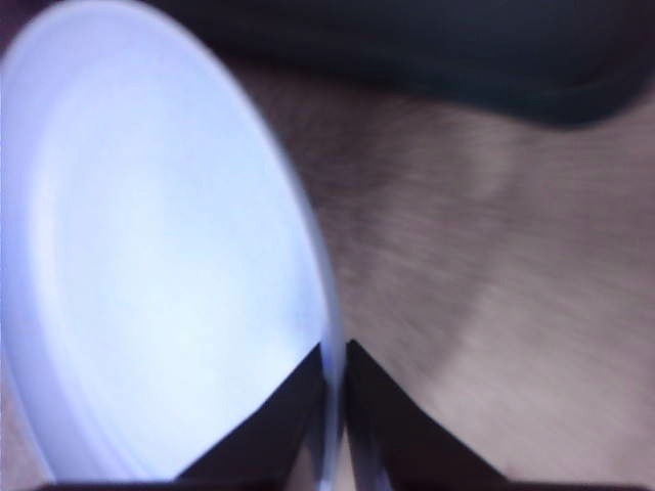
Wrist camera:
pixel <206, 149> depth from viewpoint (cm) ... 15.1
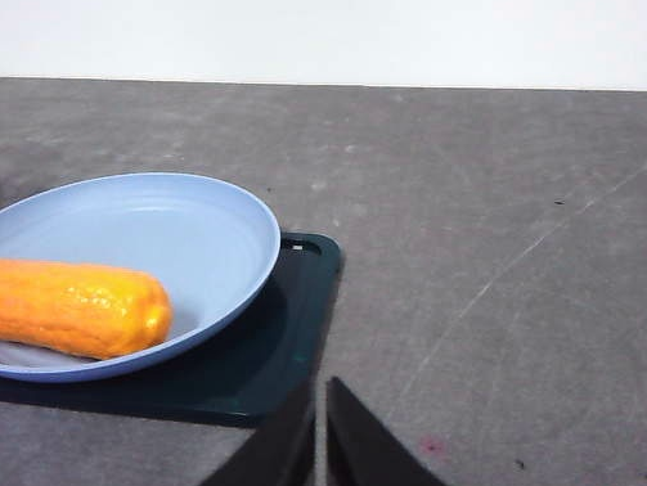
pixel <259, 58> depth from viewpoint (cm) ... 71.8
